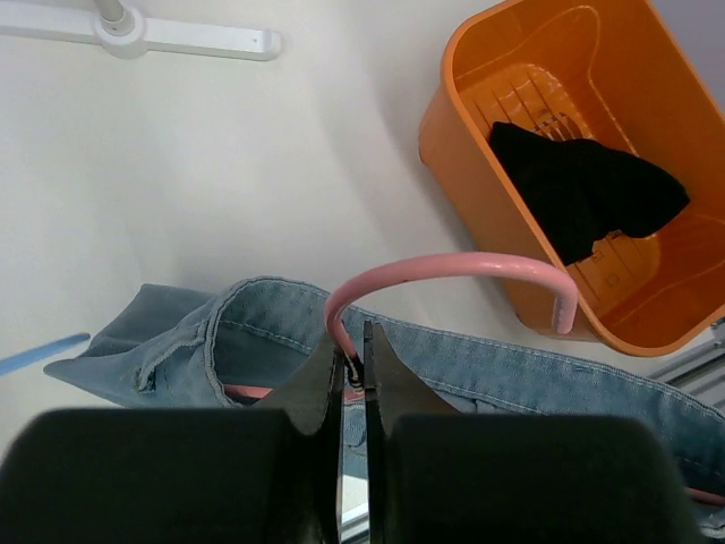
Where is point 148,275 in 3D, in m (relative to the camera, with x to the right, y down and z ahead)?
(-0.246, 0.000, 0.502)

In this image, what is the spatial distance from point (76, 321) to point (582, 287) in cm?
61.3

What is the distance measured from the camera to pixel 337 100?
0.577 metres

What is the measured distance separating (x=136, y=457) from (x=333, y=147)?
563 mm

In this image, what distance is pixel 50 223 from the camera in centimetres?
49.0

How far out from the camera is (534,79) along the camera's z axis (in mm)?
610

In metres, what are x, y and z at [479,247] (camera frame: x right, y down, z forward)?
(0.148, -0.037, 0.565)

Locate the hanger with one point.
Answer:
[453, 272]

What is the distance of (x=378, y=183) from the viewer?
571 mm

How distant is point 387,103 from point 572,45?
0.247 m

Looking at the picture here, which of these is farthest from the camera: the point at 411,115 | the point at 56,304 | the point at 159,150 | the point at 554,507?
the point at 411,115

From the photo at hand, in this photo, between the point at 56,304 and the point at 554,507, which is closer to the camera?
the point at 554,507

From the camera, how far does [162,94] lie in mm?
535

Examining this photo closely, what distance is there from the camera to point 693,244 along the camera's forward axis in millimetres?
554

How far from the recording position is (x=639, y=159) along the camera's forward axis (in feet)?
1.872

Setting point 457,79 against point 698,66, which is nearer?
point 457,79

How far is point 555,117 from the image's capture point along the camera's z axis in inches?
24.01

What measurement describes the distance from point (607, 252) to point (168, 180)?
0.572 meters
